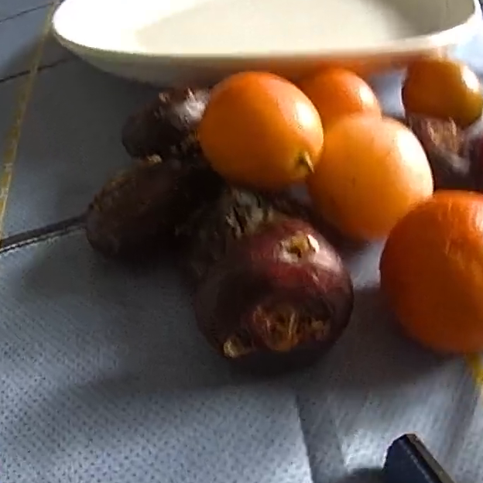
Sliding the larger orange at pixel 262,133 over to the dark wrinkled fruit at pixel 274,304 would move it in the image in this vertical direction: down.
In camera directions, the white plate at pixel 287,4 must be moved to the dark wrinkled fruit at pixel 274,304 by 1.8 in left, 8.1 in down and 6.2 in back.
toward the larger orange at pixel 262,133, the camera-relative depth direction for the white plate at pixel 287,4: closer
